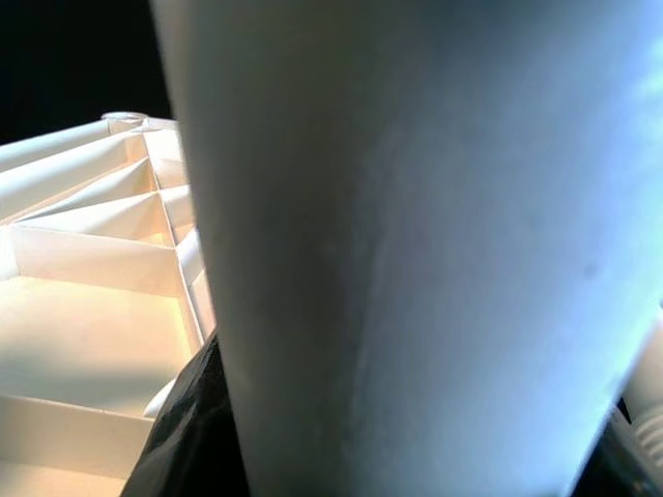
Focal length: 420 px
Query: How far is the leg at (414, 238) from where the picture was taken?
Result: approximately 0.046 meters
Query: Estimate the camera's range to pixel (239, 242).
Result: approximately 0.053 meters
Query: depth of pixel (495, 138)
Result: approximately 0.043 meters
